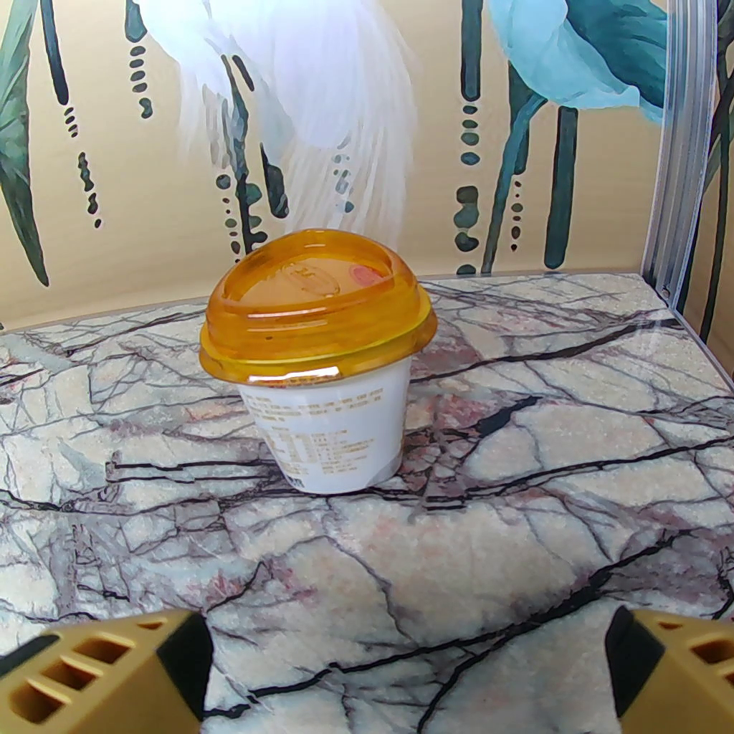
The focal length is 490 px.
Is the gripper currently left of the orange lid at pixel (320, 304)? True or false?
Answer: false
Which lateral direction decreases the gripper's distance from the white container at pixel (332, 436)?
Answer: left
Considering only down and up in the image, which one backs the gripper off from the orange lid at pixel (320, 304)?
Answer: down
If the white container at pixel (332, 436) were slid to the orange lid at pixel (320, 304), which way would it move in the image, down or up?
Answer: up
